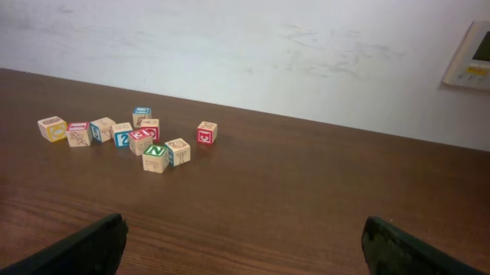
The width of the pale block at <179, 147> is 0.034 meters.
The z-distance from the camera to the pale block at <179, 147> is 0.393 meters.
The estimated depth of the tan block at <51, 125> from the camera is 0.406 meters.
